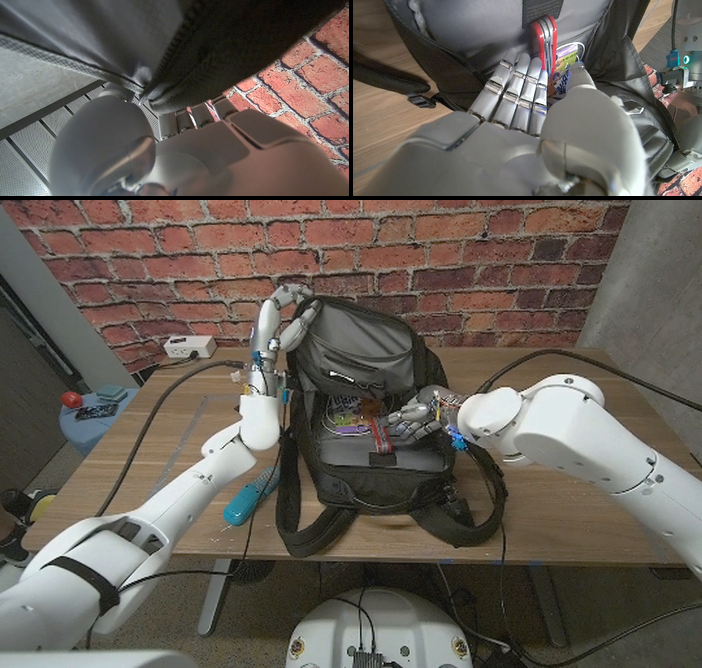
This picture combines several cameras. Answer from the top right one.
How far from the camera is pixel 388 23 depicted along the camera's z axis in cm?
15.8

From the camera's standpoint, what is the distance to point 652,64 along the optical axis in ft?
5.180

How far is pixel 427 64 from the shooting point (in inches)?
4.87

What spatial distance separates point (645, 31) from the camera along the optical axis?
551 mm

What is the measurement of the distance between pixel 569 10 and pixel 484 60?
0.141 m

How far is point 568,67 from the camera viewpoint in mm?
310

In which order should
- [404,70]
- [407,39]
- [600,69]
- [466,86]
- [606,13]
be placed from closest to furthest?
[407,39]
[466,86]
[404,70]
[606,13]
[600,69]

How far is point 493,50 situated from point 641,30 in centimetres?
67.9

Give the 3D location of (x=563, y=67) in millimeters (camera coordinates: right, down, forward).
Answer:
(83, -80, 301)

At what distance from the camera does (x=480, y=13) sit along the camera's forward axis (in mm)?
127

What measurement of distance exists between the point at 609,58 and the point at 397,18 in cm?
33.3

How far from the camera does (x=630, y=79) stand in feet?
0.806

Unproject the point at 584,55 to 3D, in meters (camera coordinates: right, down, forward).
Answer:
(0.146, -0.114, 0.320)

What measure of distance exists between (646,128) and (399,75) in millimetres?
414

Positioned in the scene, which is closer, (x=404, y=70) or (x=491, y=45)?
(x=491, y=45)

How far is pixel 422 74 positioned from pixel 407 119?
132 mm

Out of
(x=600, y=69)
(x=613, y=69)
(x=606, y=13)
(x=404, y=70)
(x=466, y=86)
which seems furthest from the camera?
(x=600, y=69)

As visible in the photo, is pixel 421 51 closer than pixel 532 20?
Yes

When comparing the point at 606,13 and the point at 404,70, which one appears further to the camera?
the point at 606,13

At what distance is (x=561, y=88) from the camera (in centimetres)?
33.4

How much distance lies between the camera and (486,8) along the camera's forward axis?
0.412ft

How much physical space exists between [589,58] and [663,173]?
0.848ft

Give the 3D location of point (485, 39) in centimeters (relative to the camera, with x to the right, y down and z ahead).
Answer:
(-5.5, -7.1, 14.9)
